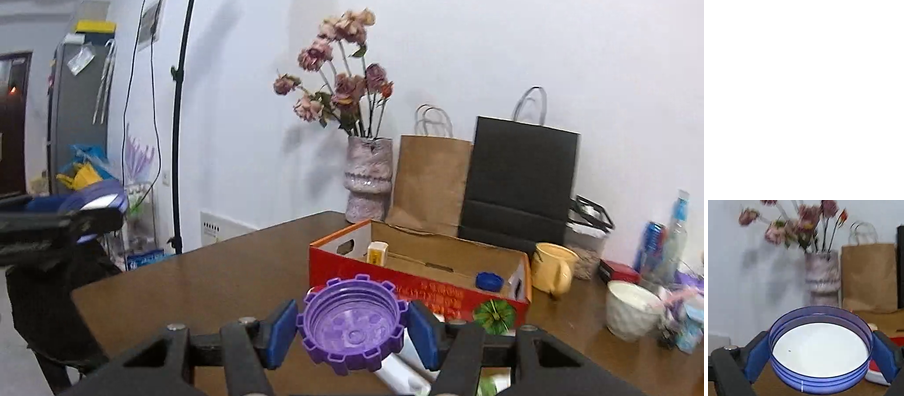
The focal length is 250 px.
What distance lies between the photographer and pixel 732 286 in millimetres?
1127

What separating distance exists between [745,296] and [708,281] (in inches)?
9.02

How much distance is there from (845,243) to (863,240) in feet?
0.239

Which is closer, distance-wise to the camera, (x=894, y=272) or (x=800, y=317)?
(x=800, y=317)

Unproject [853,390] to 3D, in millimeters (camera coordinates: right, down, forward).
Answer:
(83, 169, 418)

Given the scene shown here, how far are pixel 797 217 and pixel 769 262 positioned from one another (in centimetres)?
23.0

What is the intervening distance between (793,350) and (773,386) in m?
0.346

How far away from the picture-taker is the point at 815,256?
2.823ft

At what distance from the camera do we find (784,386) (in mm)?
449

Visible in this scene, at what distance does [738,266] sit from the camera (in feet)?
3.600

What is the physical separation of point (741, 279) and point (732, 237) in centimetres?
20.2

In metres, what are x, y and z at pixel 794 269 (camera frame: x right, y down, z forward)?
(-0.051, -0.119, 1.028)

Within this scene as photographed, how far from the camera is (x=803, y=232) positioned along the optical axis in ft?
2.573

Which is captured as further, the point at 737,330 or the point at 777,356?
the point at 737,330

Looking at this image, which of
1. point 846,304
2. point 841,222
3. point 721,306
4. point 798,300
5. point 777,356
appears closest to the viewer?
point 777,356

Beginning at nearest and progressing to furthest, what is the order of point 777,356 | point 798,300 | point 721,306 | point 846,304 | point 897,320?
point 777,356 → point 897,320 → point 846,304 → point 798,300 → point 721,306

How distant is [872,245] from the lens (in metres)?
0.868

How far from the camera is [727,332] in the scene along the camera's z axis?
1.191m

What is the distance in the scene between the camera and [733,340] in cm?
119.1

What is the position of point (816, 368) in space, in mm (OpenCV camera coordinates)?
(5, 38, 129)

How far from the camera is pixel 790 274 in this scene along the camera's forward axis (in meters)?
1.036

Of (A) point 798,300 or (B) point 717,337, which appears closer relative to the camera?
(A) point 798,300
